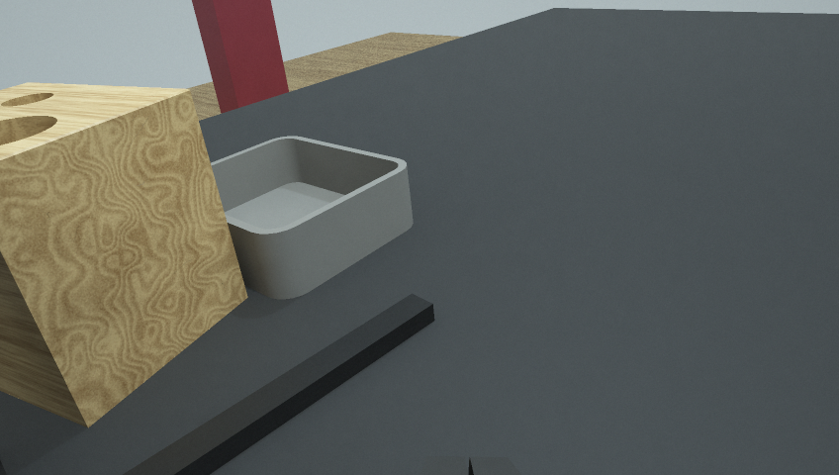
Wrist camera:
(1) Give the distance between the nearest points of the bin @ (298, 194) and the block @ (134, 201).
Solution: 0.4 cm
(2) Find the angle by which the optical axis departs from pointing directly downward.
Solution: 62°
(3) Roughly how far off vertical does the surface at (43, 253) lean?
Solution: 0°
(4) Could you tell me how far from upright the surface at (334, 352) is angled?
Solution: 90°
